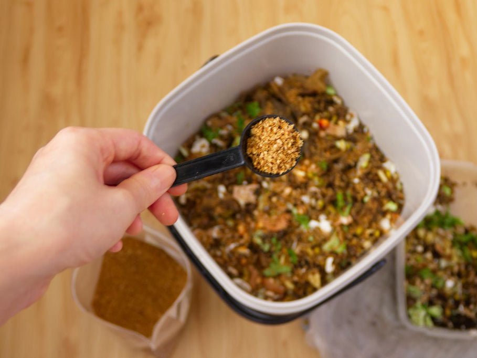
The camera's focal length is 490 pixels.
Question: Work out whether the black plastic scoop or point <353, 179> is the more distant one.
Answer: point <353, 179>

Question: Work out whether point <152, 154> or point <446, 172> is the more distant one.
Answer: point <446, 172>

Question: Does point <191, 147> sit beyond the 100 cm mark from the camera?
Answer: no

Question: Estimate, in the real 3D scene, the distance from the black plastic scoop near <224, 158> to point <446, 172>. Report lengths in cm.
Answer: 27.1

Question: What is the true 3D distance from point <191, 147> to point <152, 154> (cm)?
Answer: 10.4

